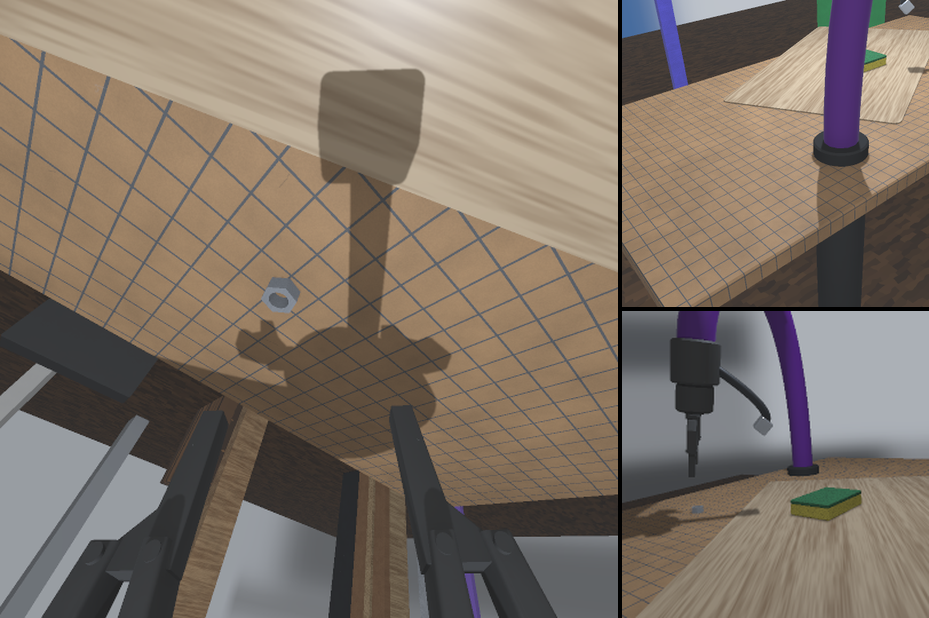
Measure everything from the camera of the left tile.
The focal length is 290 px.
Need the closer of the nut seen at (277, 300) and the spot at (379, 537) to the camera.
The nut seen at (277, 300) is the nearer one.
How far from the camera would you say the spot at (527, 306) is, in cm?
The spot at (527, 306) sits about 15.2 cm away.
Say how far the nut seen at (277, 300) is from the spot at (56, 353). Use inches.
roughly 55.8 in
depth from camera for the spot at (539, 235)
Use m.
0.123 m.
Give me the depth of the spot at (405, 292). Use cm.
Somewhere near 16.3 cm.
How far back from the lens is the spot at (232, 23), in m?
Estimated at 0.101 m.
